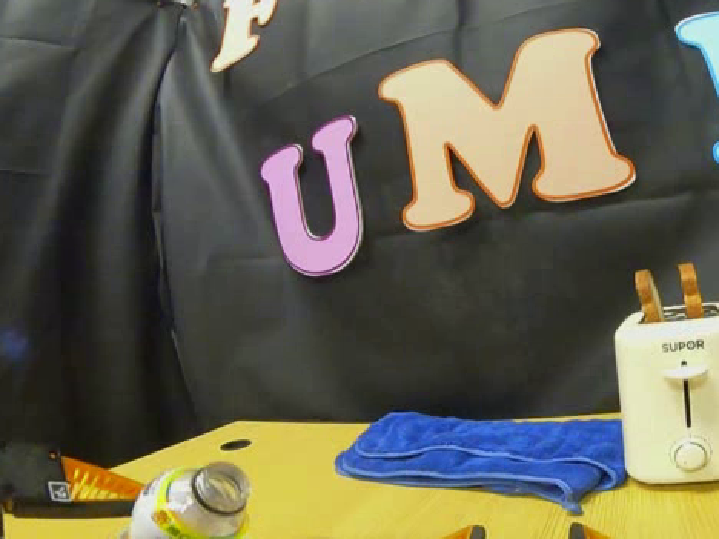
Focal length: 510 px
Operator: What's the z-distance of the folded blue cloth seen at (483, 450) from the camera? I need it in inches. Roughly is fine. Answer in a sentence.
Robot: The distance between the lens and the folded blue cloth seen at (483, 450) is 19 in.
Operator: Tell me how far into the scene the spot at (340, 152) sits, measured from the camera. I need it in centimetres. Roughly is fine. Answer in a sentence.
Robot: Seen from the camera, the spot at (340, 152) lies at a depth of 94 cm.
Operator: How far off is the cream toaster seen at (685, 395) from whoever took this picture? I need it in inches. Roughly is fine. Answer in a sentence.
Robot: The cream toaster seen at (685, 395) lies at roughly 13 in from the camera.
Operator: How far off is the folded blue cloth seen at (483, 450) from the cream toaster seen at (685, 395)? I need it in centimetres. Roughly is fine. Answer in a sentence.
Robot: The distance separating the cream toaster seen at (685, 395) and the folded blue cloth seen at (483, 450) is roughly 23 cm.
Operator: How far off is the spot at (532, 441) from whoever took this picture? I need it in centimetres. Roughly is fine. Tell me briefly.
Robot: The spot at (532, 441) sits 48 cm from the camera.
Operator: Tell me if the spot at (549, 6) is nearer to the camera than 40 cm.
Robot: no
